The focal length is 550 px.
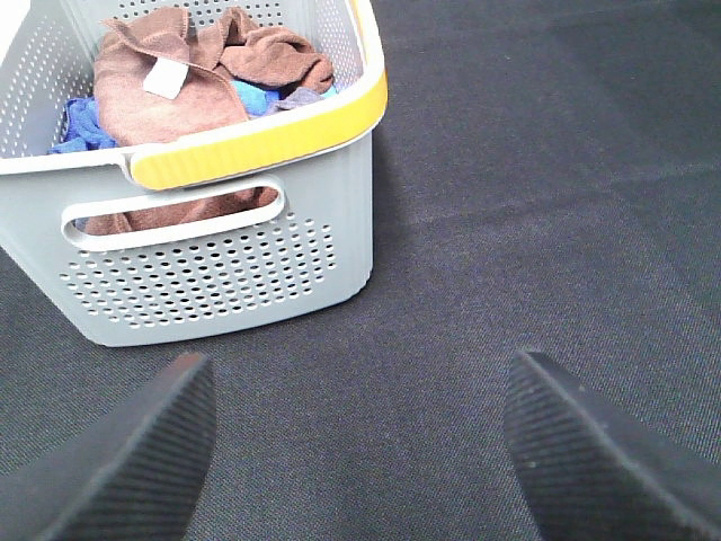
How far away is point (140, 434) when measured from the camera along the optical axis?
84 millimetres

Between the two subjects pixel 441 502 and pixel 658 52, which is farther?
pixel 658 52

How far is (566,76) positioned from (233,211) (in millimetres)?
426

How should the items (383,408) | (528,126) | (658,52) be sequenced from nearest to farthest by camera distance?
(383,408), (528,126), (658,52)

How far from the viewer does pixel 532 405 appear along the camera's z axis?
0.346 ft

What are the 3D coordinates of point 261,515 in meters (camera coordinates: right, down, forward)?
(-0.059, 0.165, 0.343)

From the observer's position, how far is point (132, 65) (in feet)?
1.64

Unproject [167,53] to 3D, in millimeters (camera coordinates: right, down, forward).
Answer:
(-179, -181, 526)

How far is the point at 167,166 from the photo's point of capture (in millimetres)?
280

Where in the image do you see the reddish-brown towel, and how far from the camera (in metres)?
(186,68), 0.467 metres

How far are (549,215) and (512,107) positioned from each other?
15.6cm

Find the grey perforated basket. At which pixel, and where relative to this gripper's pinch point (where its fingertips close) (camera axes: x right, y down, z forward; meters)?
(224, 277), offset (-0.089, -0.011, 0.250)

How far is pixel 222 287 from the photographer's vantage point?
378 millimetres

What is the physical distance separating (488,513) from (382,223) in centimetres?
24.5

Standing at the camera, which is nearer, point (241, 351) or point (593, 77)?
point (241, 351)

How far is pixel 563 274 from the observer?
444 millimetres

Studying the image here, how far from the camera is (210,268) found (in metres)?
0.36

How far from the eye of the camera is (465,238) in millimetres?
475

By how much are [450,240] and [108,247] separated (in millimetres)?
269
